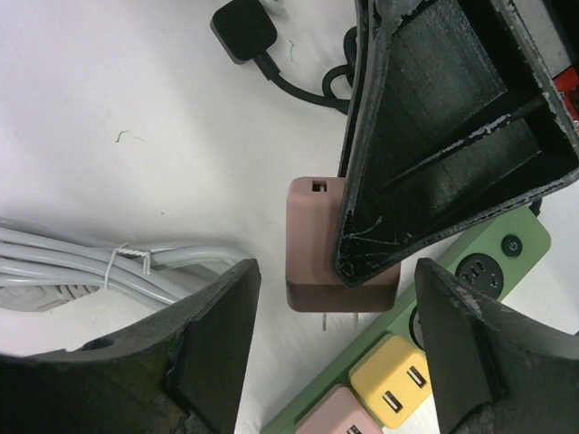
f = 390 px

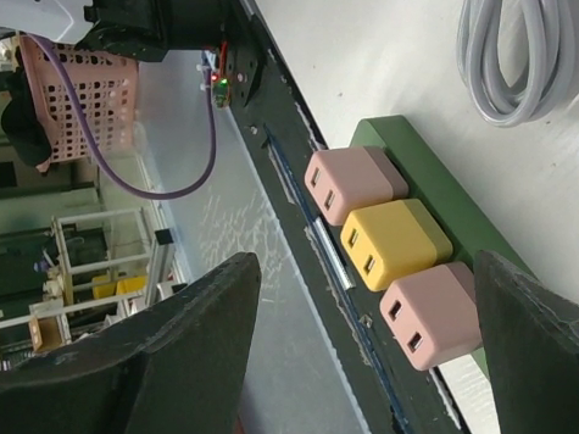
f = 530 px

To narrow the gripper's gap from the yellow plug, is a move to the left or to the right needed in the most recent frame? right
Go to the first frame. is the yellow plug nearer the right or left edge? right
